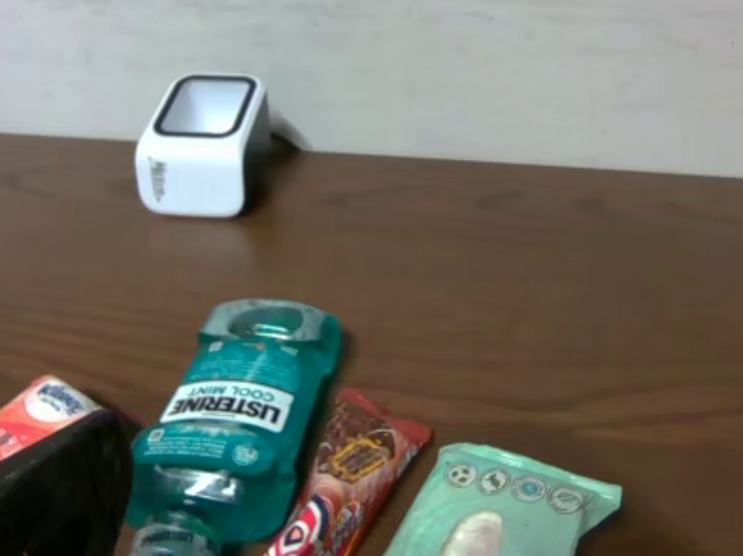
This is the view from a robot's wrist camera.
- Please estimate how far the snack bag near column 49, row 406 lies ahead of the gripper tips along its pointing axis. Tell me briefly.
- Around 0.151 m forward.
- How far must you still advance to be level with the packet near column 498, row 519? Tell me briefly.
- Looks like 0.094 m.
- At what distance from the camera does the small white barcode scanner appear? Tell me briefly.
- Maybe 0.477 m.
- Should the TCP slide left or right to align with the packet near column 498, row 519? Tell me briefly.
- My answer: right.
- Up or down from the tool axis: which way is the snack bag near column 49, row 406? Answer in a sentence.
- Move down.
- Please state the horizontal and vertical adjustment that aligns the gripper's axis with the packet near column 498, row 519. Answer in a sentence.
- You'd move 0.026 m right and 0.119 m down.
